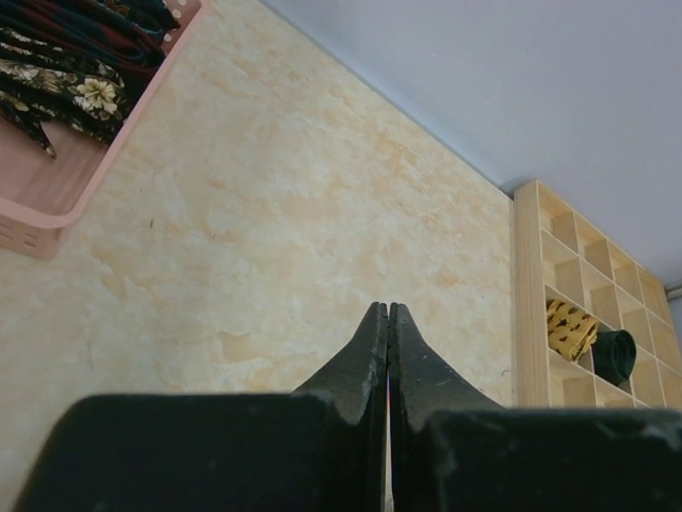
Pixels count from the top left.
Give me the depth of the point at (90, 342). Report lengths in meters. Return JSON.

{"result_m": 0.368}

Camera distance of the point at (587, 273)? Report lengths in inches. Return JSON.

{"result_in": 31.0}

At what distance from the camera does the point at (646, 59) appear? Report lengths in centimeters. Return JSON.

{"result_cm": 59.5}

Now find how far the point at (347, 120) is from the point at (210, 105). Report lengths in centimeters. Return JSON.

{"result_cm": 19.7}

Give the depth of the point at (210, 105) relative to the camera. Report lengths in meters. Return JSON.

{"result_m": 0.522}

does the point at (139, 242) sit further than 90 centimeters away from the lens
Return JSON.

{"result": false}

